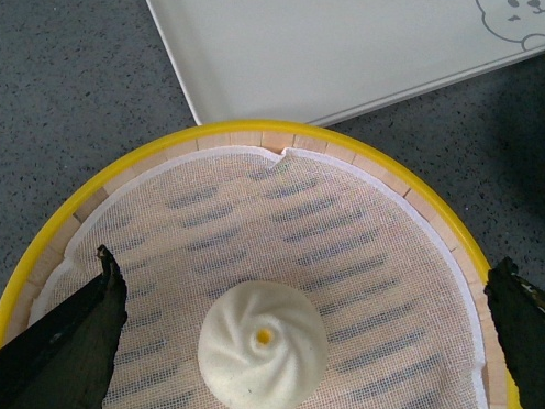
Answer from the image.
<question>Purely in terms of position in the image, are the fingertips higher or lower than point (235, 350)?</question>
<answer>Higher.</answer>
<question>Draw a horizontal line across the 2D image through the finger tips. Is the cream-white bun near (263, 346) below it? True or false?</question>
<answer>True.</answer>
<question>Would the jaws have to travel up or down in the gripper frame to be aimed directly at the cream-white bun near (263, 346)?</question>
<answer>Down.</answer>
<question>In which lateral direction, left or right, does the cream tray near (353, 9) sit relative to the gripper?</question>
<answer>Right.</answer>
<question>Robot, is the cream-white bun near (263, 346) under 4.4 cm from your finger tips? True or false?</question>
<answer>False.</answer>
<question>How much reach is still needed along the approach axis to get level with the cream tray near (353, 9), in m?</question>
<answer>0.304 m.</answer>
